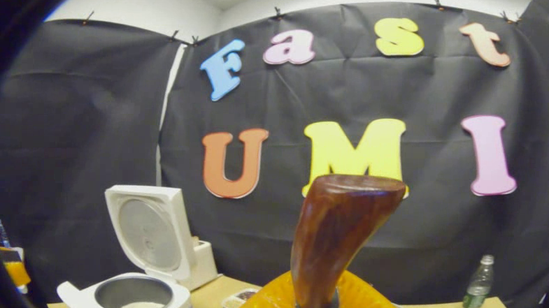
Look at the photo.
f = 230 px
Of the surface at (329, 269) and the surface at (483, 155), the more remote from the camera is the surface at (483, 155).
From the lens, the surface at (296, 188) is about 76 centimeters away.
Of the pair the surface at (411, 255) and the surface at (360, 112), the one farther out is the surface at (360, 112).
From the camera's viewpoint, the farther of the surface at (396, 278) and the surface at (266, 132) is the surface at (266, 132).
